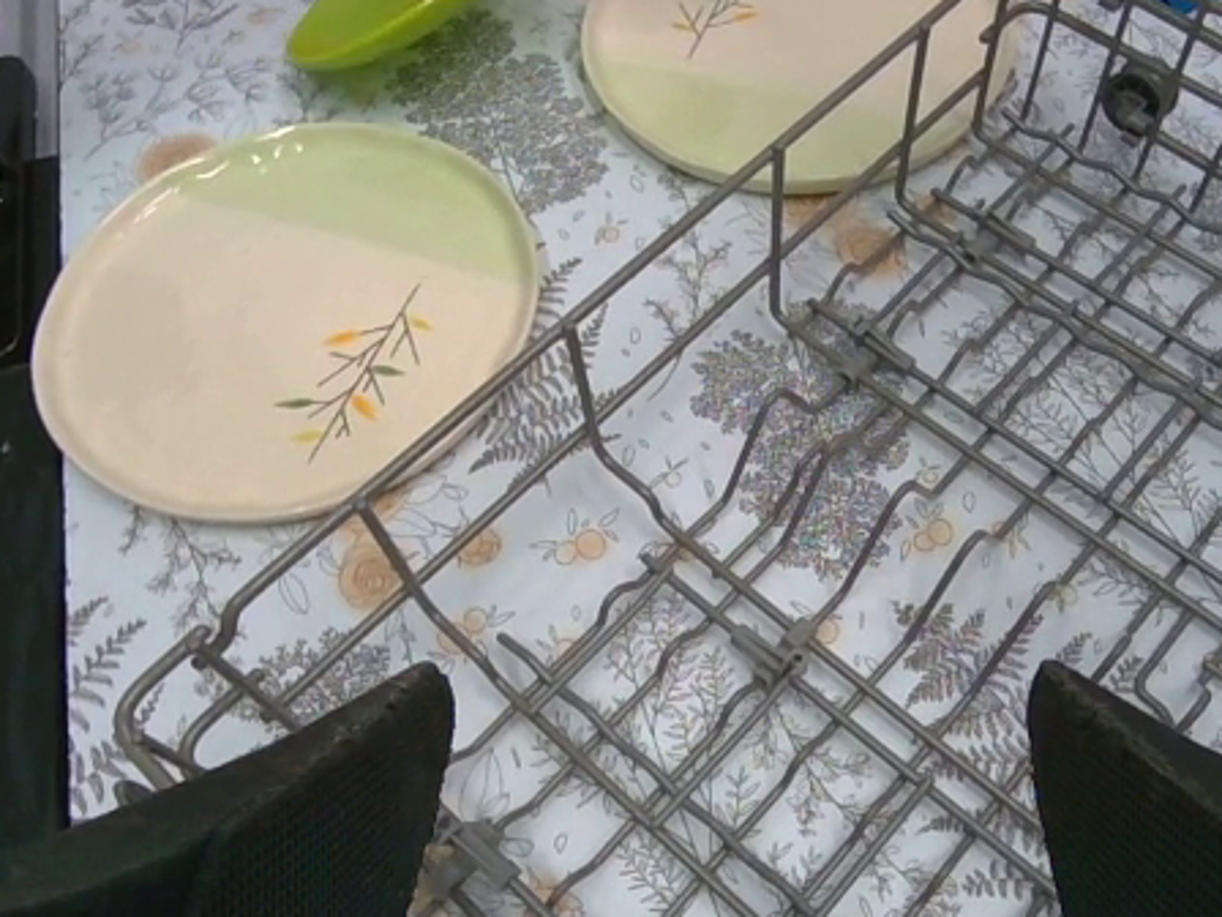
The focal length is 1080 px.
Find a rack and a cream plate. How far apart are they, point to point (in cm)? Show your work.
Rack: at (1196, 388), depth ≈ 42.1 cm
Cream plate: at (317, 285), depth ≈ 45.9 cm
Offset in the image plane ≈ 36.5 cm
Depth offset = 45.9 - 42.1 = 3.8 cm
Distance = √(offset in the image plane² + depth offset²) = √(36.5² + 3.8²) = 36.7 cm
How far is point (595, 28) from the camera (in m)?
0.527
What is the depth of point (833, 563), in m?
0.400
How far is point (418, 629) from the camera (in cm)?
39.4
